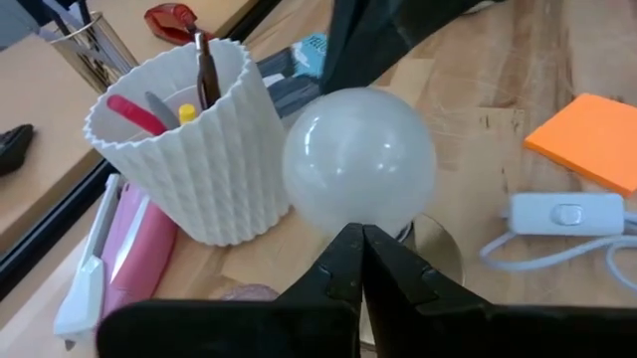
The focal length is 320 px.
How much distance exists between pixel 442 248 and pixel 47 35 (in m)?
0.53

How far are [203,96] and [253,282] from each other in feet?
0.45

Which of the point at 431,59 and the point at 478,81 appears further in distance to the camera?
the point at 431,59

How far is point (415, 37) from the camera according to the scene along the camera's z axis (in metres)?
0.13

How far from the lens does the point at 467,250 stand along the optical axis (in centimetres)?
21.6

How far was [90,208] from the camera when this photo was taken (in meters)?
0.35

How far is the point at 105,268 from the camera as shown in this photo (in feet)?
0.80

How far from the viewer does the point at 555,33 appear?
0.34 m

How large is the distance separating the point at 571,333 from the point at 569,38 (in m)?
0.40

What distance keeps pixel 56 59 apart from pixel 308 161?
861 millimetres

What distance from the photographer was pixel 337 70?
12.6 centimetres

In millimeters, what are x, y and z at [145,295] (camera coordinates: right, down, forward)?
(-134, 87, 245)

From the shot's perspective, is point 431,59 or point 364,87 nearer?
point 364,87

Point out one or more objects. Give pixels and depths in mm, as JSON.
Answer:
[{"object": "ribbed white cup", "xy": [189, 149], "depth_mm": 183}]

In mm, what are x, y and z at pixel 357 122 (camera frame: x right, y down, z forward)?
(13, -21, 111)

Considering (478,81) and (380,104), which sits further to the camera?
(478,81)

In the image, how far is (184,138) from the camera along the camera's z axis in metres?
0.18

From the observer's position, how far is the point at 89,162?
16.11 inches
